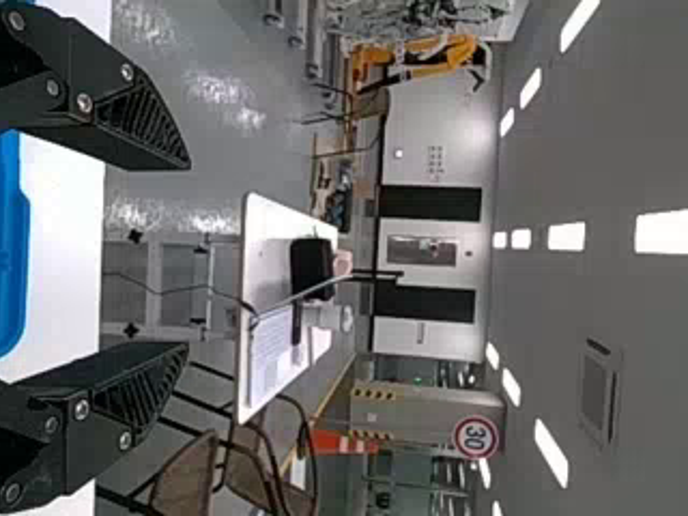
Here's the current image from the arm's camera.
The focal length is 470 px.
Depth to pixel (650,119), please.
337.2 cm
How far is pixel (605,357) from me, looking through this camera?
390.5 cm
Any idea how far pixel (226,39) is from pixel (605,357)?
377.0 cm
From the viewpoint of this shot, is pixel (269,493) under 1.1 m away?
no
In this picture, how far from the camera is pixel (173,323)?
220.5 cm
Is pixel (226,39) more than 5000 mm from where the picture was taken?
no
